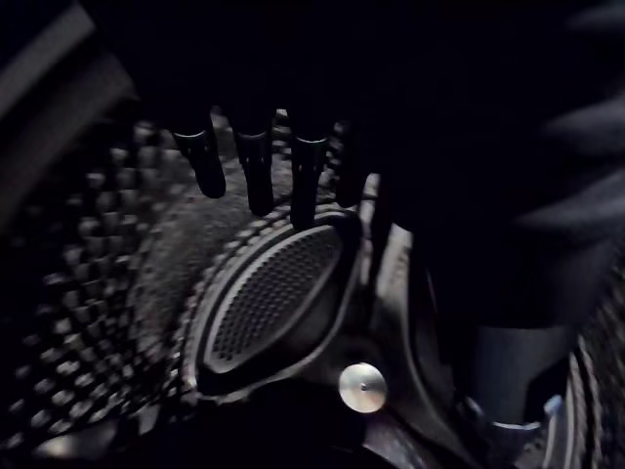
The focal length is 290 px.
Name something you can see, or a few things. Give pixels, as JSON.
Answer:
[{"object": "mesh-faced paddle", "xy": [270, 297]}, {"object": "drum", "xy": [88, 283]}]

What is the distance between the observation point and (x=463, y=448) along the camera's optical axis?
0.114 metres

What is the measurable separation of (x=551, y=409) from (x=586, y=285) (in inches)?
2.01

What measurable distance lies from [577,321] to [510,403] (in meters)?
0.033

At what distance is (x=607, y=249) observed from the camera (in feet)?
0.194

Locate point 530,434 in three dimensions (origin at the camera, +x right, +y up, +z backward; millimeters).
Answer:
(66, -60, -92)

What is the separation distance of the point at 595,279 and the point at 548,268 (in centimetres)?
1.2

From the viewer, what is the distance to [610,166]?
0.170 ft

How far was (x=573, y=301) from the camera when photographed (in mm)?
65

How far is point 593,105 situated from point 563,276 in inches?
1.33

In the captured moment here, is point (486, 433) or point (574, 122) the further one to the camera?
point (486, 433)

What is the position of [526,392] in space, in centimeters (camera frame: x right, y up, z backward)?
(5.8, -4.1, -8.2)

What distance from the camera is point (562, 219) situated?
5.3 cm

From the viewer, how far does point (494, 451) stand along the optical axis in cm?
9.7

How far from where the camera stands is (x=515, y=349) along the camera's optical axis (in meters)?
0.077

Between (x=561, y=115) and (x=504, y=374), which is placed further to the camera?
(x=504, y=374)

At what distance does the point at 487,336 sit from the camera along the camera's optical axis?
0.080m
